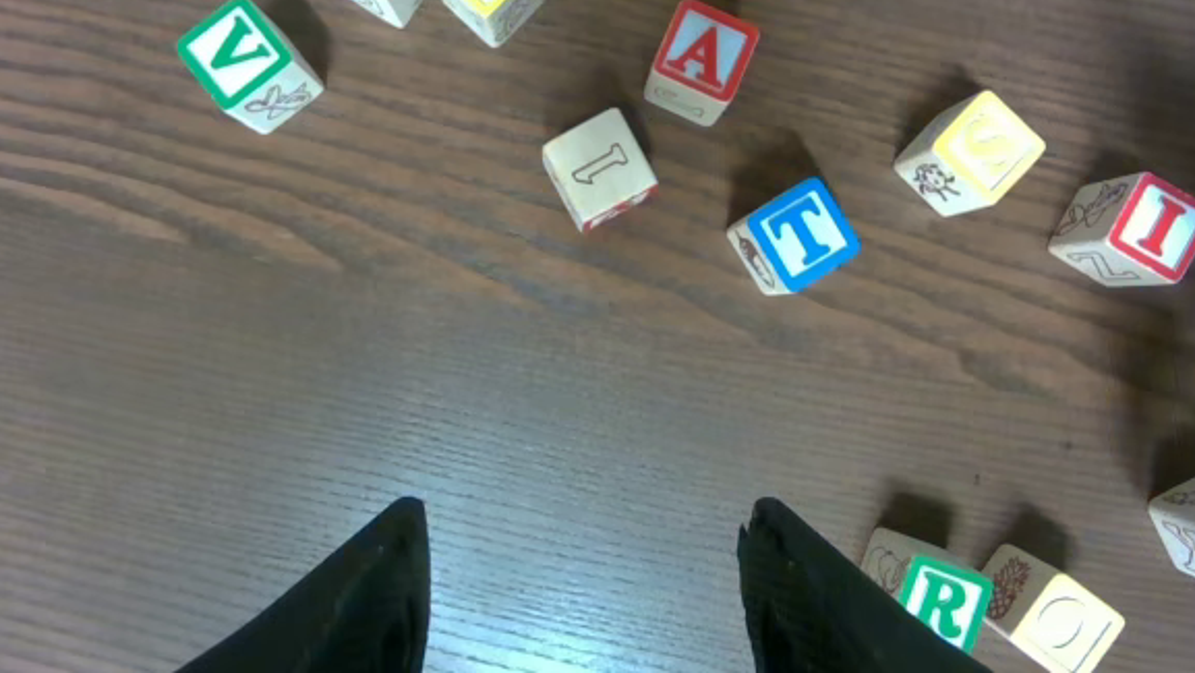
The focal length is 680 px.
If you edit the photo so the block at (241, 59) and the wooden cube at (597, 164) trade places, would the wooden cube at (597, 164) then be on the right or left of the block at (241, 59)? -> left
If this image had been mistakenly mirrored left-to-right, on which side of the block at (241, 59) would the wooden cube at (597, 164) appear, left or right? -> left
